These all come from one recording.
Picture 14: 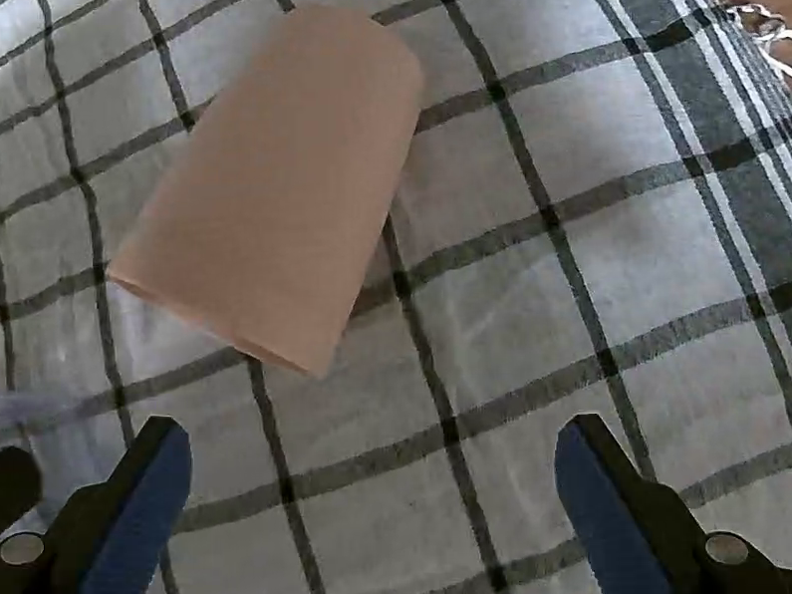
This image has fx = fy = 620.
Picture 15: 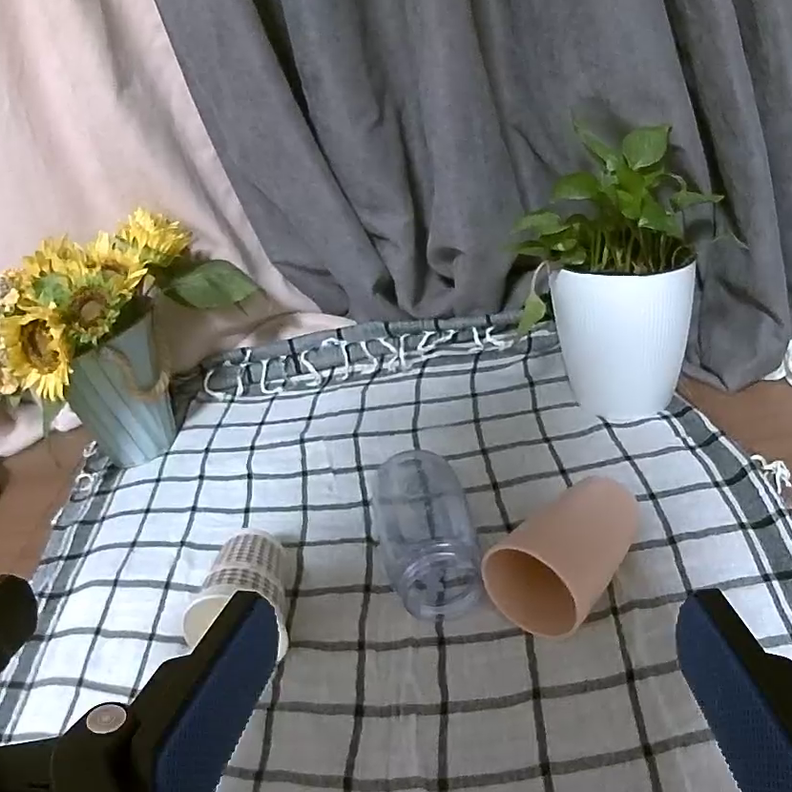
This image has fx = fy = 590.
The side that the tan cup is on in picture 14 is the left.
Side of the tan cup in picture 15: right.
